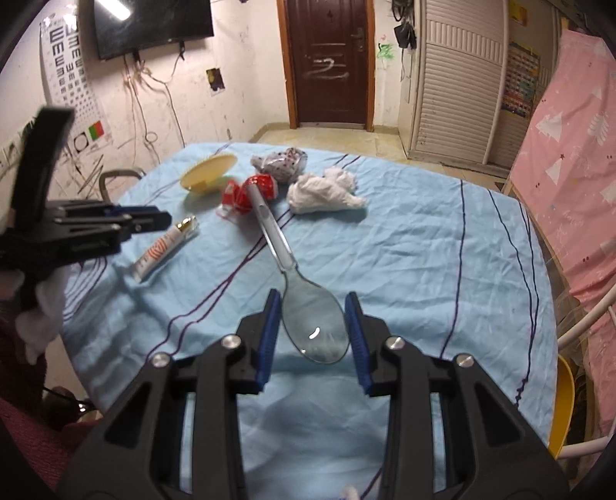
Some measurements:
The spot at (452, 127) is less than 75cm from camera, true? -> nope
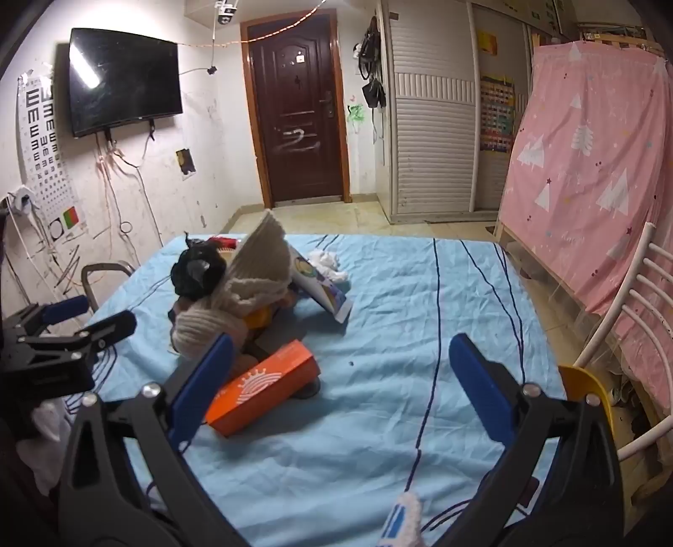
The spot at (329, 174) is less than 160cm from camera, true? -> nope
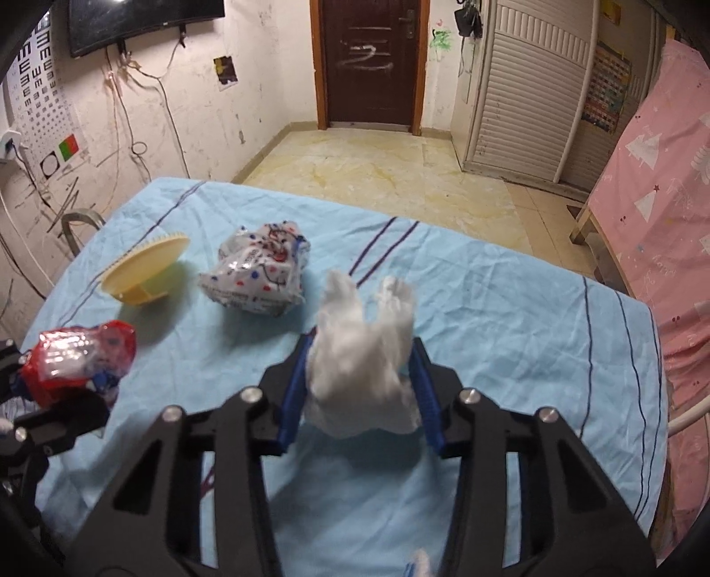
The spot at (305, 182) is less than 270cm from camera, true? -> yep
